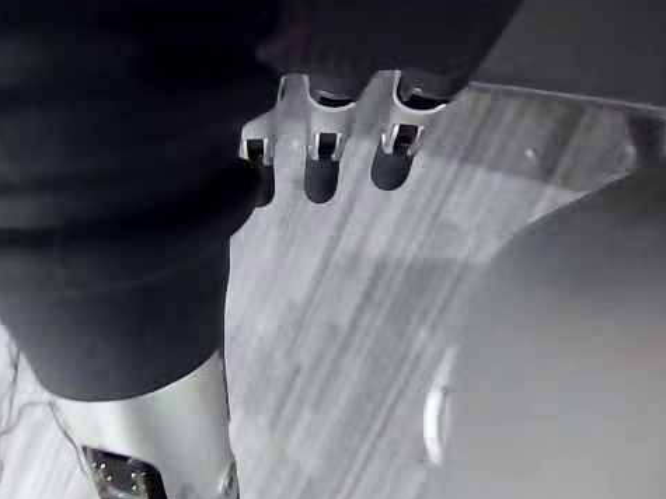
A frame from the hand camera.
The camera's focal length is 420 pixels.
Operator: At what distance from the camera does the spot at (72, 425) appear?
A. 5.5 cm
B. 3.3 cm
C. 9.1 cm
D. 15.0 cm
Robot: A
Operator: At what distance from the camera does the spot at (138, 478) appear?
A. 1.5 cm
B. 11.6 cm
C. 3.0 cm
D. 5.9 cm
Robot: D
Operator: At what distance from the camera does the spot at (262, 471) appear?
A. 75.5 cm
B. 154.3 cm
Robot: A
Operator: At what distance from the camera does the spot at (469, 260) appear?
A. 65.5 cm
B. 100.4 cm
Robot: A
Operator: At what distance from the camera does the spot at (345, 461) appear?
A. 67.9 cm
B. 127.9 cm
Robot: A
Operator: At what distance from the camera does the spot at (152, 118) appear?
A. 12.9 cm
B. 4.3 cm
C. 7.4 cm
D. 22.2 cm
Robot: B
